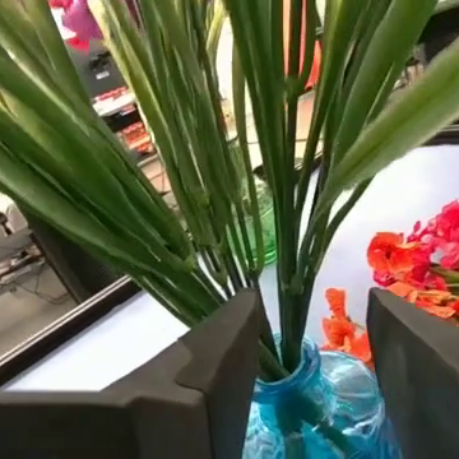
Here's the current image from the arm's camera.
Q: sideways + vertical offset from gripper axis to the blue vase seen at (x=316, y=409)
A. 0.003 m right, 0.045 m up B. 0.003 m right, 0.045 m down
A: B
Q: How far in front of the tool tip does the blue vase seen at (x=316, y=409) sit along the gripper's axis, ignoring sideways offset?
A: 0.011 m.
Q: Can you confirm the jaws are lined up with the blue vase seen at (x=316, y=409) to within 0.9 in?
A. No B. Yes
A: A
